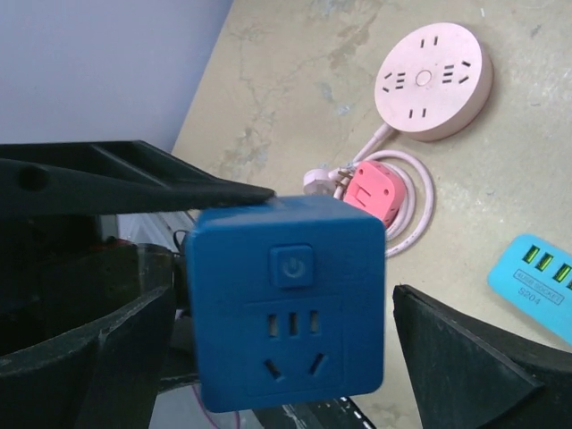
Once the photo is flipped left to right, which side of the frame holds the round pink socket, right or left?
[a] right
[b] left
[b] left
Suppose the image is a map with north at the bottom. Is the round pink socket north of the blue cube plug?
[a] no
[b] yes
[a] no
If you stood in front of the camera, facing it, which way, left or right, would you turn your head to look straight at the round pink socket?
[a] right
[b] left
[b] left
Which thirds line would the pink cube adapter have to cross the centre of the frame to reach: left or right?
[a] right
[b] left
[b] left
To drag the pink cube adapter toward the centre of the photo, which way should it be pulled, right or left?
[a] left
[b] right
[a] left
